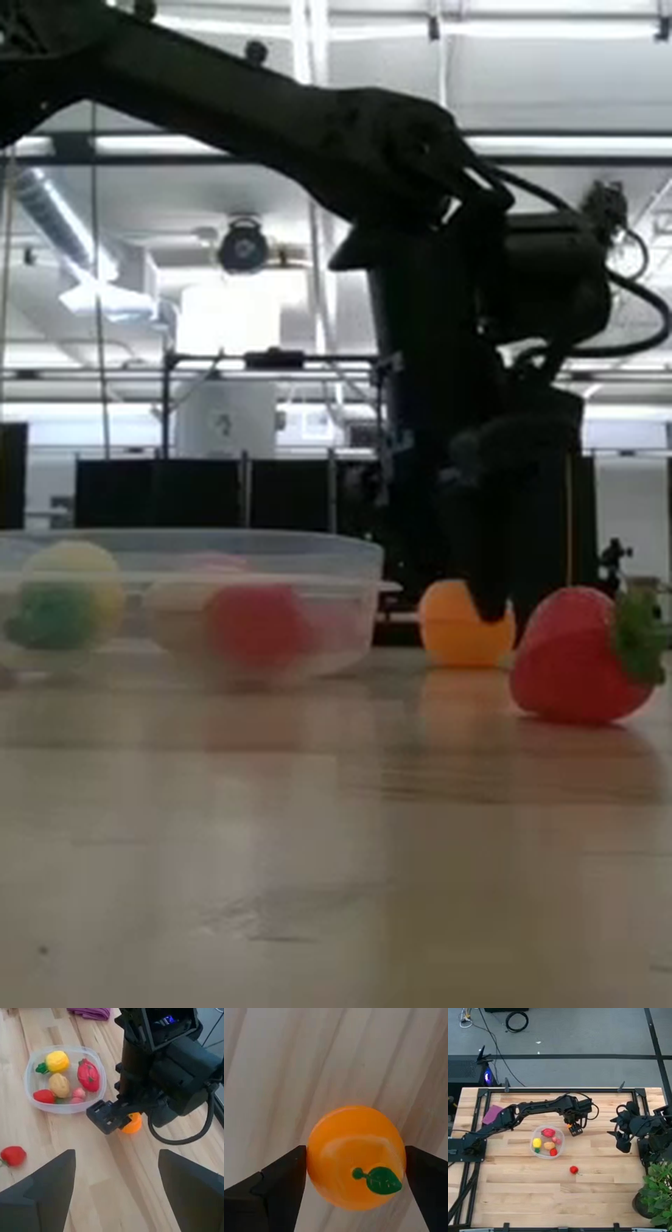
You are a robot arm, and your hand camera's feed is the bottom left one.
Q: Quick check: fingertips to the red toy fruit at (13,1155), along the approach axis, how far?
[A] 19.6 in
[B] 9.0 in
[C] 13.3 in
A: [B] 9.0 in
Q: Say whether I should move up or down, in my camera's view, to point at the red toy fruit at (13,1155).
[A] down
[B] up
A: [A] down
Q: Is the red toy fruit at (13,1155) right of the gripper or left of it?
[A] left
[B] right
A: [A] left
